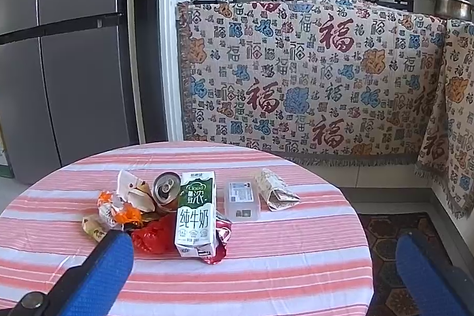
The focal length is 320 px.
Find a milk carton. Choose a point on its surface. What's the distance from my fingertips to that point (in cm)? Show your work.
Where the fingertips would meet: at (265, 224), depth ≈ 12.9 cm
Milk carton: at (195, 236), depth ≈ 41.1 cm
Forward = object depth − fingertip depth = 41.1 − 12.9 = 28.2 cm
Right of the fingertips ≈ -9.1 cm
Down from the fingertips ≈ 9.8 cm
Distance = √(forward² + right² + down²) = √(28.2² + (-9.1)² + 9.8²) = 31.2 cm
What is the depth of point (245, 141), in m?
1.19
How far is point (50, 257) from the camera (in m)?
0.39
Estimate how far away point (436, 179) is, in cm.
110.2
